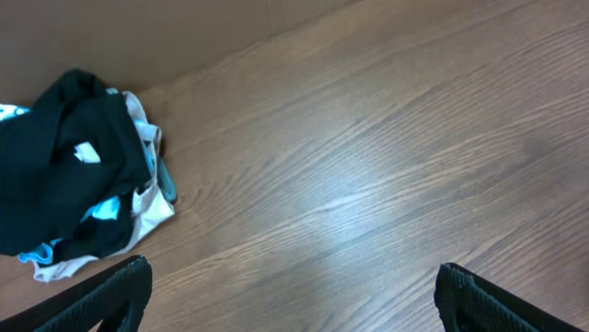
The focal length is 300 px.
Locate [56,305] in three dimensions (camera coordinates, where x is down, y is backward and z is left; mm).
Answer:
(29, -62, 50)

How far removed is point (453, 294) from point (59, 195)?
18.92 inches

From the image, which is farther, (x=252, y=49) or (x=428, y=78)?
(x=252, y=49)

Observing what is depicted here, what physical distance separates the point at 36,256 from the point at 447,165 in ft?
2.205

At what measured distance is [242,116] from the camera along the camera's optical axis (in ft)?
1.925

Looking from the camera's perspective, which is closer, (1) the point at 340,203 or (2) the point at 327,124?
(1) the point at 340,203

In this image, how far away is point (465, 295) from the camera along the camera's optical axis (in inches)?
3.11

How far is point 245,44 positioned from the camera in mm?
625

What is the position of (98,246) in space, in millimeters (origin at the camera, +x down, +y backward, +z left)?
(124, -463, 308)

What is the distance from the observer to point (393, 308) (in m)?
0.469

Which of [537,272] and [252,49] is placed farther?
[252,49]

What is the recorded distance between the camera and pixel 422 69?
0.583 meters

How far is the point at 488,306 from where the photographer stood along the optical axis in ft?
0.230

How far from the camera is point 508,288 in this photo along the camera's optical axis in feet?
1.520

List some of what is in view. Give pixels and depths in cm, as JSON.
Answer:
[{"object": "pale garment", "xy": [151, 199], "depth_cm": 48.5}, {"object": "clothes", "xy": [55, 175], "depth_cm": 39.6}]

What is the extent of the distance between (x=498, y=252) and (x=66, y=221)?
651mm

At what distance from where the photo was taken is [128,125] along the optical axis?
445 millimetres

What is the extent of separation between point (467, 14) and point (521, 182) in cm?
35.7
